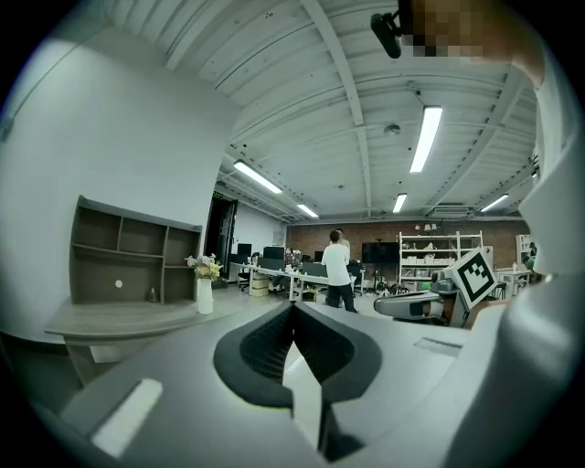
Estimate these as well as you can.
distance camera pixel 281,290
Depth: 3808 mm.

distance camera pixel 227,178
Depth: 2863 mm.

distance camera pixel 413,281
Depth: 3109 mm.

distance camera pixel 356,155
Depth: 2101 mm.

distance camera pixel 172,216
Depth: 848 mm.

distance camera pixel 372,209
Depth: 4217 mm.

